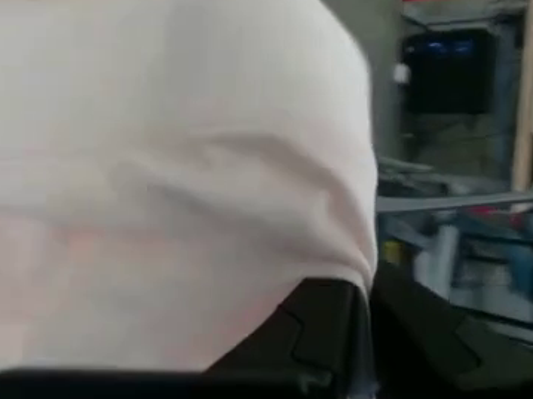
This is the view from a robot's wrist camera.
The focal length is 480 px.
tool tip to the white garment located at [330, 251]: 0.012 m
